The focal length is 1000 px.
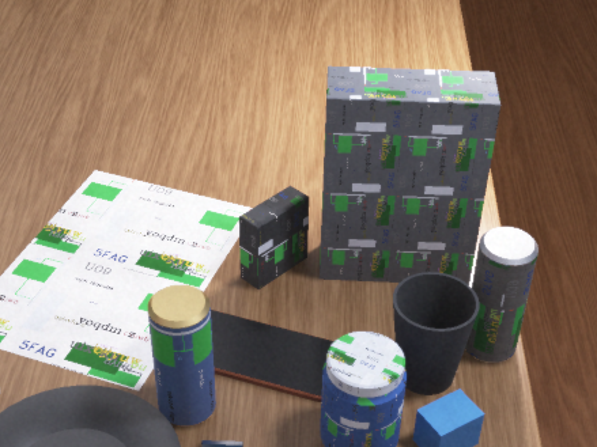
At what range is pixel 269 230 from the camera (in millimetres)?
1015

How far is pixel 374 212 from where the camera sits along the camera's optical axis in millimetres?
1006

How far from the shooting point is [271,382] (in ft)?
3.086

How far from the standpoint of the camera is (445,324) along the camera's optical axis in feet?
3.130

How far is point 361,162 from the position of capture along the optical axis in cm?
96.8

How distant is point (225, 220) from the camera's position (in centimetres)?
114.1

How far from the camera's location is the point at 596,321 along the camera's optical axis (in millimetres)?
2326

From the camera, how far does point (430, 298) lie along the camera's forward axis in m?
0.945

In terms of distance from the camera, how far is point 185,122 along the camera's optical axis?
1296 mm

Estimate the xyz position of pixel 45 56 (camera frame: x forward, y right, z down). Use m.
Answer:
(1.422, -0.356, -0.235)

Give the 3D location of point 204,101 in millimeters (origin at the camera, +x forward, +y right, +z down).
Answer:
(1337, -124, -162)

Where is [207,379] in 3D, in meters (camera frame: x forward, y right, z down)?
(0.880, -0.080, 0.138)

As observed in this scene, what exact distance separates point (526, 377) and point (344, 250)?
223 millimetres
